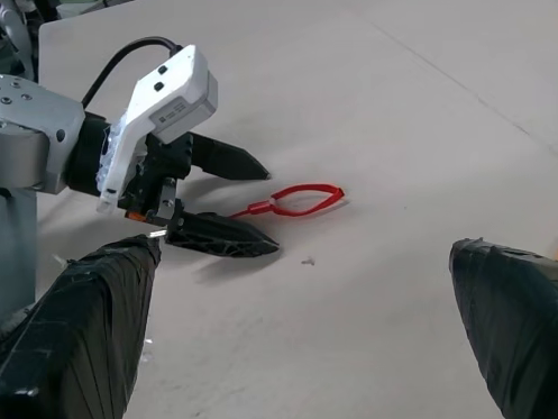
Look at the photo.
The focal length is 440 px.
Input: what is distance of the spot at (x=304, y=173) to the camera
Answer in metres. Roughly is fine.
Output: 0.35 metres
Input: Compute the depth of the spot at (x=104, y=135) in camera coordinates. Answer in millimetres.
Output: 274 millimetres
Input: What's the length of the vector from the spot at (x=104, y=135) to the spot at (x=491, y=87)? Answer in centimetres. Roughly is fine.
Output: 33 centimetres
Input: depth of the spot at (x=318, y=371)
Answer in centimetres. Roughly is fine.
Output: 24 centimetres
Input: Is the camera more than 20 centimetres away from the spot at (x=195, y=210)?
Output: Yes
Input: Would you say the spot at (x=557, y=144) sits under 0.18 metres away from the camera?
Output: No
